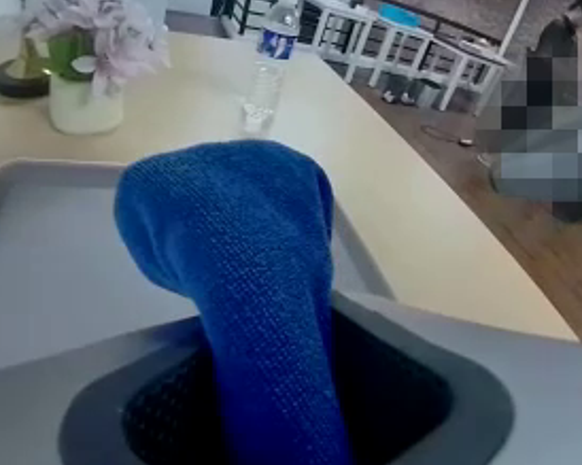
How far is the blue cloth at x=232, y=228 located from the spot at pixel x=340, y=143? Tell me briefly.
Answer: That's roughly 514 millimetres.
Find which of the blue cloth at x=232, y=228 and the spot at pixel x=455, y=49 lies farther from the camera. Tell me briefly.
Answer: I'd go with the spot at pixel x=455, y=49.
Please determine how far apart the spot at pixel x=549, y=226 and the spot at pixel x=298, y=240 are. Tell me briefly.
Answer: Looks like 2981 millimetres.
How far is the spot at pixel x=247, y=62 from where the picture was taken? Tell me briefly.
Answer: 742 millimetres, roughly.
Figure out the depth difference between the spot at pixel x=481, y=75 and the closer spot at pixel x=340, y=143
Tell me briefly.
Answer: The gap is 3389 millimetres.
Can you tell how far the spot at pixel x=549, y=226 is from the camera? Tell me briefly.
Answer: Around 2255 millimetres.
How much distance separates the camera from the spot at pixel x=298, y=240? Tell me briefly.
Answer: The depth is 98 millimetres.
The spot at pixel x=315, y=372 is how far from the camera? Tell me briefly.
Answer: It's 87 millimetres away.
